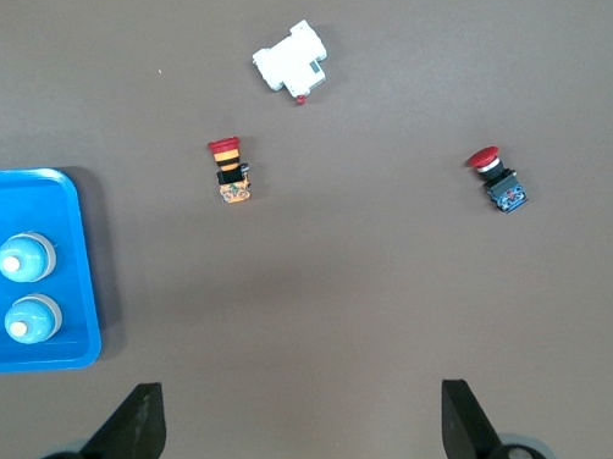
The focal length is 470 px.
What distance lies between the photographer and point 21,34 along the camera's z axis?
0.587 metres

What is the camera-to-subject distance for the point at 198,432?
680mm

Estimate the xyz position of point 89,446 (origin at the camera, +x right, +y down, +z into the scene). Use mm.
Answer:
(-53, 53, 120)

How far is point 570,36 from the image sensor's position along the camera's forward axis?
54.0 centimetres

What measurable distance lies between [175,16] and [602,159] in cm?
55.5

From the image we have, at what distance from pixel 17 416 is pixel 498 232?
71.2 centimetres

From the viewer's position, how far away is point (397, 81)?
56.5 cm

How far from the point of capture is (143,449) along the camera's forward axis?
0.451 ft

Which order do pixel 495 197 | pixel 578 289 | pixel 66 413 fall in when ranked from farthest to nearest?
pixel 66 413, pixel 578 289, pixel 495 197

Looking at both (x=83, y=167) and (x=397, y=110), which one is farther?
(x=83, y=167)

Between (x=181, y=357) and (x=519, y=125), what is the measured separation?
1.760 ft

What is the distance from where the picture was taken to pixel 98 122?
0.602 meters

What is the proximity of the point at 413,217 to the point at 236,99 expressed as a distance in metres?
0.266

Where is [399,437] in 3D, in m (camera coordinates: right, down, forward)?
(0.131, 0.292, 0.660)

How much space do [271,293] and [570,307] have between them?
15.61 inches

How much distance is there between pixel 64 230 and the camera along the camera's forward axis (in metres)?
0.631

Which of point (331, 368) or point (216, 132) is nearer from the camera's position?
point (216, 132)

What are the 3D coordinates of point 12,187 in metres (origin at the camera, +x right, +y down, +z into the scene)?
(-0.376, -0.054, 0.623)

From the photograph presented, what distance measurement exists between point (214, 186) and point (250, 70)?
0.151 meters

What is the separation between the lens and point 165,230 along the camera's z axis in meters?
0.624

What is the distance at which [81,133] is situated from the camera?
1.990 feet

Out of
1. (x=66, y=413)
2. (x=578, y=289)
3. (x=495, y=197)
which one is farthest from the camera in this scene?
(x=66, y=413)

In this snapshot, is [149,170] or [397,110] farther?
[149,170]
